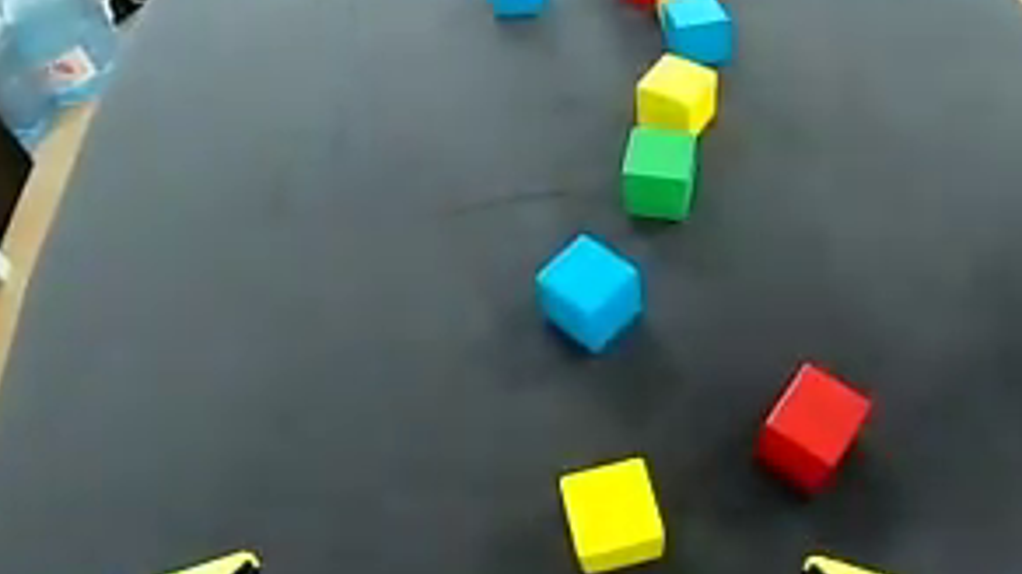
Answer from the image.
depth to the blue cube @ (589,285) (centimeters) = 29.4
the yellow cube @ (614,519) width (centimeters) = 3.1
